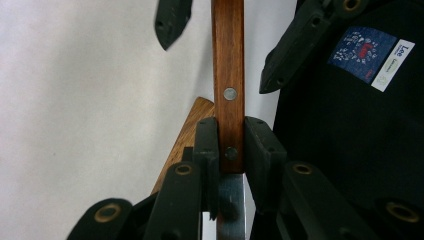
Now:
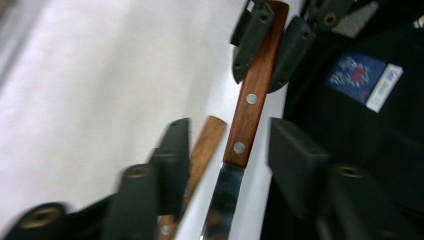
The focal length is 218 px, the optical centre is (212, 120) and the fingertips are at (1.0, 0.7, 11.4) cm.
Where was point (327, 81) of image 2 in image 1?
[329, 58]
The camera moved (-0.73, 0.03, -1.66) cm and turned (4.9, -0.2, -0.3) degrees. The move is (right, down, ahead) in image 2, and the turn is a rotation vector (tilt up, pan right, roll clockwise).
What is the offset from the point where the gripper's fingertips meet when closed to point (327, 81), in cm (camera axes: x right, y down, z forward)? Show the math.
Same point in image 1: (329, 58)
Lens distortion: small
Corrected for the turn = (329, 58) rotated by (-4.9, 0.2, 0.3) degrees = (328, 78)
Parallax in y = 78 − 81 = -3 px, too small to triangulate
Depth ≈ 22.4 cm
Right of the camera ≈ 12.0 cm
Down from the camera ≈ -4.0 cm
From the fingertips = (right, down, depth) − fingertips = (12.0, -4.0, 22.4) − (1.0, 0.7, 11.4) = (11.0, -4.7, 11.0) cm
Would the fingertips close on that exact spot? no
